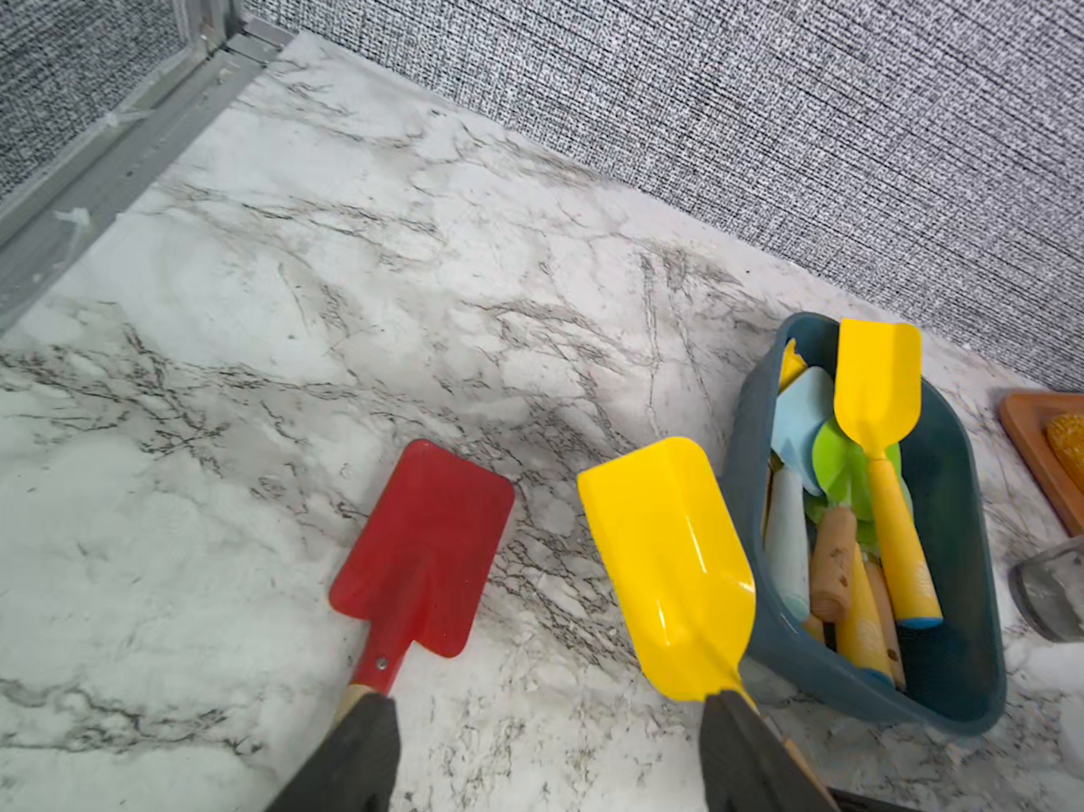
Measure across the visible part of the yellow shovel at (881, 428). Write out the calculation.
True span: about 18.3 cm
Edge pixels: (873, 323), (896, 621)
Apparent span = sqrt((896 - 873)^2 + (621 - 323)^2) = 299 px
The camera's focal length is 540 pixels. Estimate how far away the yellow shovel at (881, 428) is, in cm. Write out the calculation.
Depth = focal length * true span / apparent span = 540 * 18.3 / 299 = 33.1 cm
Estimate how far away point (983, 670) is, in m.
0.281
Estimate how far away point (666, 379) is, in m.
0.393
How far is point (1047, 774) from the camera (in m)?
0.342
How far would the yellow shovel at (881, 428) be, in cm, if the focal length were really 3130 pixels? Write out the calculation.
Depth = focal length * true span / apparent span = 3130 * 18.3 / 299 = 191.6 cm
